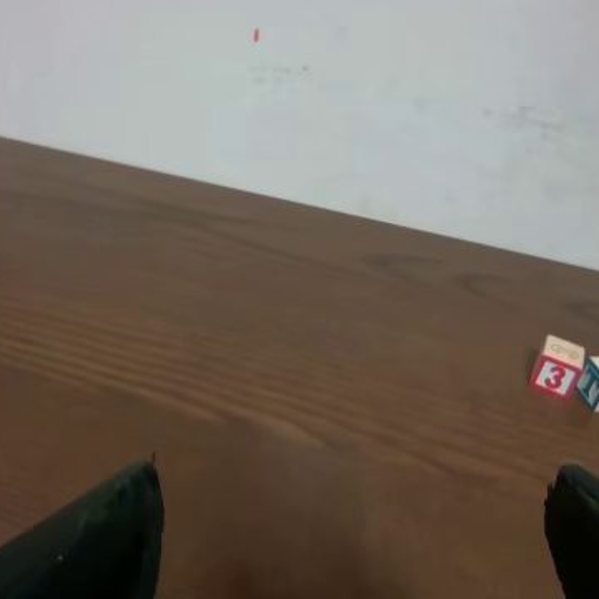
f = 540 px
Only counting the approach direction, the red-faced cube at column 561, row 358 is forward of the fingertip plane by twenty-six centimetres.
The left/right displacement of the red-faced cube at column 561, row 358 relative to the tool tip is fifteen centimetres to the right.
